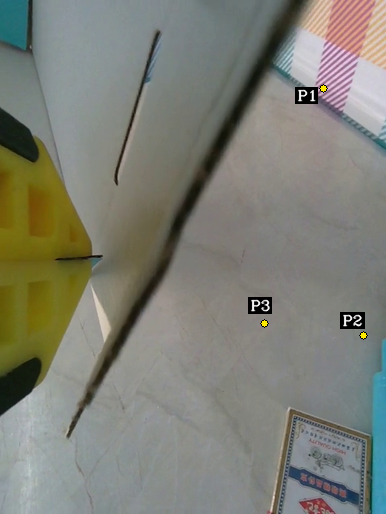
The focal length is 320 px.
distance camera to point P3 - 12.2 inches.
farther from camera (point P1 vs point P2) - Point P1.
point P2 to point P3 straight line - 3.6 inches.
